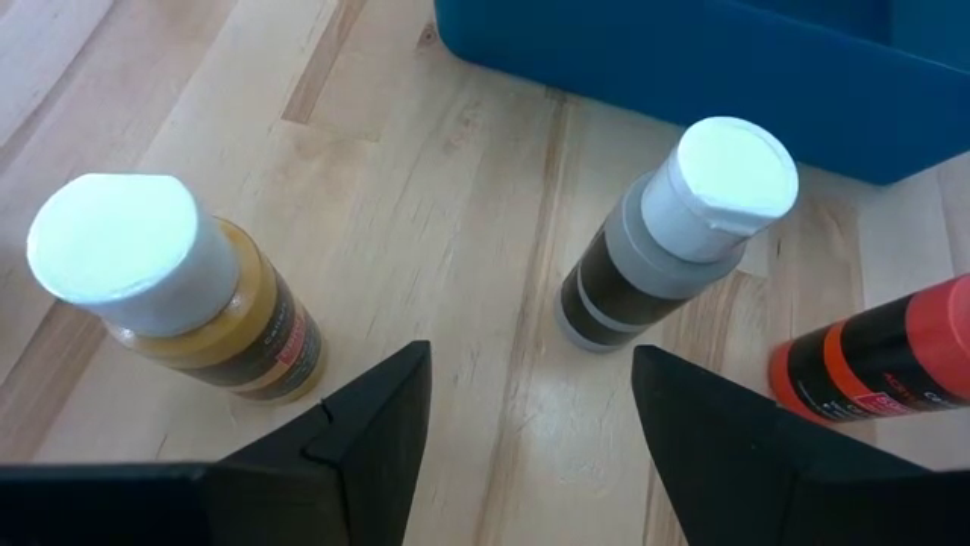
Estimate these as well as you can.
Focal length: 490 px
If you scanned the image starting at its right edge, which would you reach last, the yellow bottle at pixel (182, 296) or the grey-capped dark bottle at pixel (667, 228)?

the yellow bottle

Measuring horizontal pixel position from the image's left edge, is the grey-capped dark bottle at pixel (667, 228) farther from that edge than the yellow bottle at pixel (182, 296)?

yes

